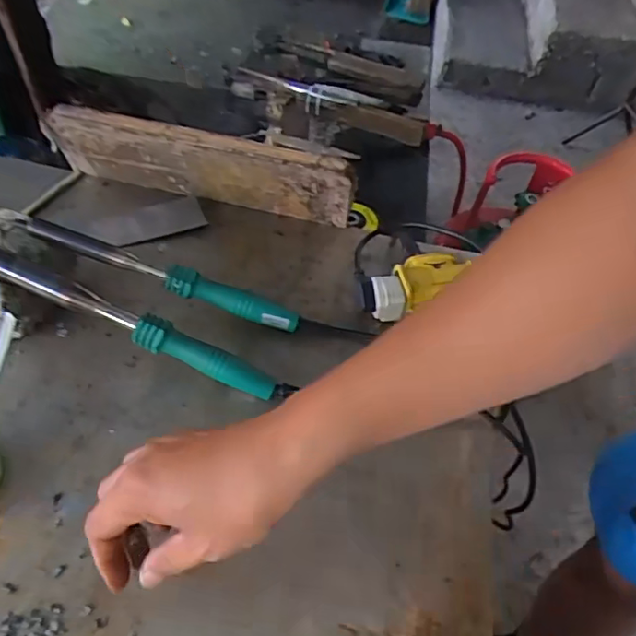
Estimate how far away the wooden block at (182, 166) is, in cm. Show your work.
Opposite edges: (51, 132), (353, 196)
Physical span ~ 32.9 cm
Span in the image = sqrt((353 - 51)**2 + (196 - 132)**2) = 309 px
Focal length ~ 570 px
Distance from the camera = focal length * physical span / span in the image = 570 * 32.9 / 309 = 60.7 cm
